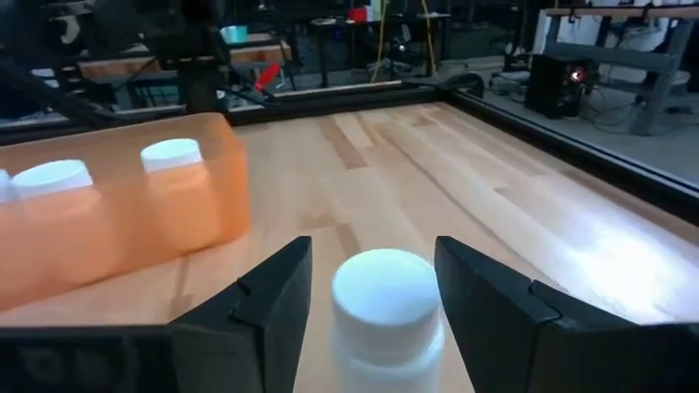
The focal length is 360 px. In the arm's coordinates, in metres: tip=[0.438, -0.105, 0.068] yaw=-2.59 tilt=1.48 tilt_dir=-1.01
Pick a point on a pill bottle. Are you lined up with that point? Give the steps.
Pill bottle: at (67, 213)
Where the gripper would land, going straight down: (381, 271)
Offset right in the picture ≈ -0.177 m
Offset up in the picture ≈ 0.090 m
Picture right, in the arm's axes = (cos(yaw), sin(yaw)) = (cos(-2.59), sin(-2.59)) = (-0.852, -0.524)
Picture up, in the arm's axes = (-sin(yaw), cos(yaw)) = (0.524, -0.852)
Move = offset right * picture right + offset up * picture up = -0.177 * (-0.852, -0.524) + 0.090 * (0.524, -0.852) = (0.198, 0.016) m
New position = tip + move = (0.438, -0.105) + (0.198, 0.016) = (0.636, -0.089) m
Distance to move = sqrt(0.198^2 + 0.016^2) = 0.199 m
Lined up (within 0.02 m)? 0.199 >= 0.02, so no
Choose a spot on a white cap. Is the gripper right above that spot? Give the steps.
White cap: at (173, 153)
Where the gripper would land, going straight down: (381, 271)
Offset right in the picture ≈ -0.124 m
Offset up in the picture ≈ 0.127 m
Picture right, in the arm's axes = (cos(yaw), sin(yaw)) = (cos(-2.59), sin(-2.59)) = (-0.852, -0.524)
Picture up, in the arm's axes = (-sin(yaw), cos(yaw)) = (0.524, -0.852)
Move = offset right * picture right + offset up * picture up = -0.124 * (-0.852, -0.524) + 0.127 * (0.524, -0.852) = (0.172, -0.043) m
New position = tip + move = (0.438, -0.105) + (0.172, -0.043) = (0.610, -0.148) m
Distance to move = sqrt(0.172^2 + (-0.043)^2) = 0.177 m
Lined up (within 0.02 m)? 0.177 >= 0.02, so no
